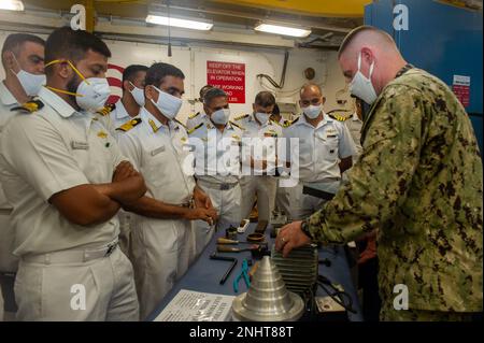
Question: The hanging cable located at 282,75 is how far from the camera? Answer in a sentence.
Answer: The camera's distance to the hanging cable located at 282,75 comes out to 4.99 metres.

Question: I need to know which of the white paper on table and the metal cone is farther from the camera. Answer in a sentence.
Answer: Between the white paper on table and the metal cone, the one lying at greater depth is the white paper on table.

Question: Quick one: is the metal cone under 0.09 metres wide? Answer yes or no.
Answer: no

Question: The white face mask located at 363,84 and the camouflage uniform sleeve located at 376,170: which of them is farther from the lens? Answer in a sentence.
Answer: Between the white face mask located at 363,84 and the camouflage uniform sleeve located at 376,170, the more distant from the lens is the white face mask.

